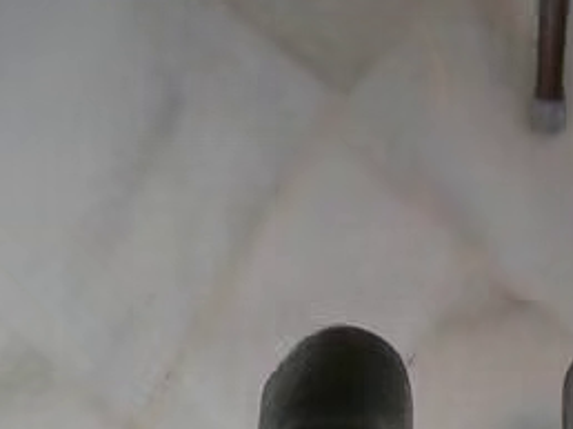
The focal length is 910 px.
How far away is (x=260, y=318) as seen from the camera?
628 millimetres

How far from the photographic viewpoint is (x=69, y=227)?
668mm

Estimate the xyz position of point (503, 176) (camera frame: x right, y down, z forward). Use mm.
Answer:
(149, -26, 611)

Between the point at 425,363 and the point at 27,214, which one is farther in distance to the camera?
the point at 27,214

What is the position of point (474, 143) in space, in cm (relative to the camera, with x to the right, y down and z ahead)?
(13.0, -4.9, 61.9)

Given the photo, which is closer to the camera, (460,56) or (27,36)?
(460,56)

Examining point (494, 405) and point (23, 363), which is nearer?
point (494, 405)

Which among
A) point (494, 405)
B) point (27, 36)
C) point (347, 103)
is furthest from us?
point (27, 36)

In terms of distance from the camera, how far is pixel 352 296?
24.32 inches

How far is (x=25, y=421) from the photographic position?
2.131 ft

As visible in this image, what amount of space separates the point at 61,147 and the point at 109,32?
3.55 inches

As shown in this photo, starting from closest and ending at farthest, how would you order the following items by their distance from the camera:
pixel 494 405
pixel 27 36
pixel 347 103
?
pixel 494 405 < pixel 347 103 < pixel 27 36

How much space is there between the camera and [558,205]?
0.60 m

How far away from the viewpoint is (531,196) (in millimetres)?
605

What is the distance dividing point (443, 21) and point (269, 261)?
0.21 m

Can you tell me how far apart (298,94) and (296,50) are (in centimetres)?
3.2

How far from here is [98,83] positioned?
0.68 metres

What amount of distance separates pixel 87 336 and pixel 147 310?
47 millimetres

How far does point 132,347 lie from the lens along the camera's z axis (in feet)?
2.11

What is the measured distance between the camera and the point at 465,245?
60.8 centimetres

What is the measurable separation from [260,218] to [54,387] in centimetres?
18.8

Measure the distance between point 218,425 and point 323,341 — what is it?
0.54 meters

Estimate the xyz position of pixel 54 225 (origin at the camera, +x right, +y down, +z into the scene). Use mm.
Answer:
(-162, 10, 671)
